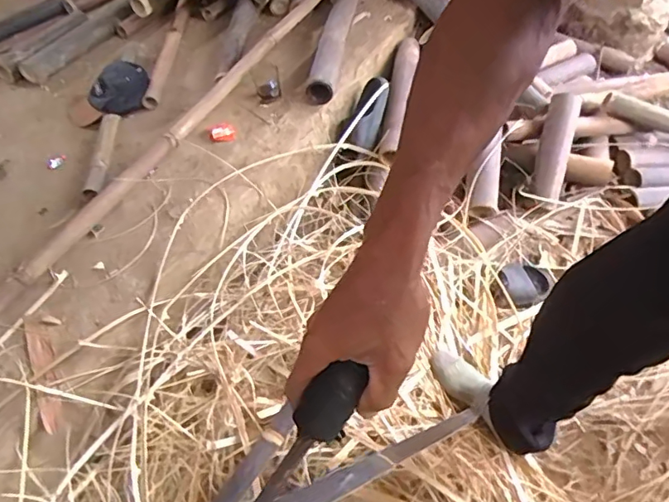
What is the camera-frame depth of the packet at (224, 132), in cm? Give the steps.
Opposite edges: (209, 132), (235, 132)
Actual span across the line of sight ≈ 6.8 cm
Span in pixels = 235 - 209 = 26 px
Focal length ≈ 500 px
Depth = focal length × actual span / span in pixels = 500 × 6.8 / 26 = 130.8 cm
